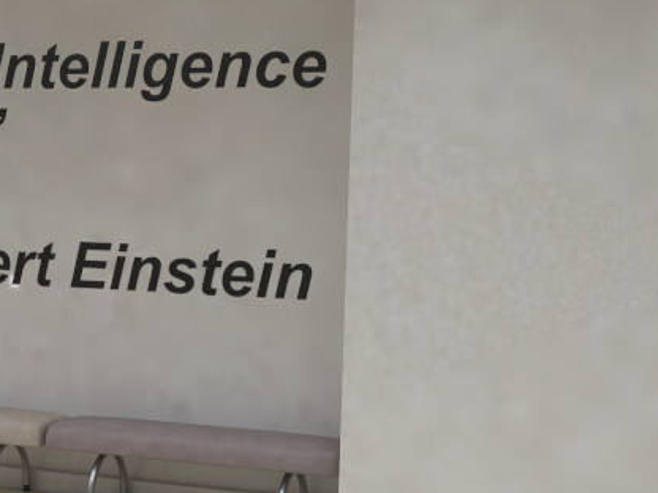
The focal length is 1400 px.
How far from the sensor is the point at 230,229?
849 cm

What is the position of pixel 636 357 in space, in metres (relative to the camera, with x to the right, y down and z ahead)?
(1.50, 0.55, 6.98)

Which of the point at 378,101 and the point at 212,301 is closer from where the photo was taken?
the point at 378,101

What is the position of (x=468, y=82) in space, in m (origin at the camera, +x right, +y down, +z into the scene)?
(0.70, -0.83, 7.20)

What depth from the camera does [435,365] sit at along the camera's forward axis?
286 inches

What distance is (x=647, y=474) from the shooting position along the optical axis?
6971mm

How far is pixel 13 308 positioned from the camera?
8.92 m

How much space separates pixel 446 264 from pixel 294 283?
1392mm

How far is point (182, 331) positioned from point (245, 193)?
939 millimetres

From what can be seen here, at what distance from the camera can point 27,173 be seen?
8.88 metres

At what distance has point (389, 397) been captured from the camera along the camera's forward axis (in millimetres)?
7334

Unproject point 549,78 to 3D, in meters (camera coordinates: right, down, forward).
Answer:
(1.09, -0.84, 7.08)

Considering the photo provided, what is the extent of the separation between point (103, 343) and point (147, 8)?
2.11m

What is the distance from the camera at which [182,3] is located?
8.55 meters

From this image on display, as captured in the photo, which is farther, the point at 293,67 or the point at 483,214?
the point at 293,67

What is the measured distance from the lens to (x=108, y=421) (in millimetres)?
8300

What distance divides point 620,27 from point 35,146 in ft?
12.5

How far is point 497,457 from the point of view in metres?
7.18

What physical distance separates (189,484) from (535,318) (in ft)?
8.65

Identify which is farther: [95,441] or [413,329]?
[95,441]

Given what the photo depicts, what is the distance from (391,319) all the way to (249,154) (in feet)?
5.47
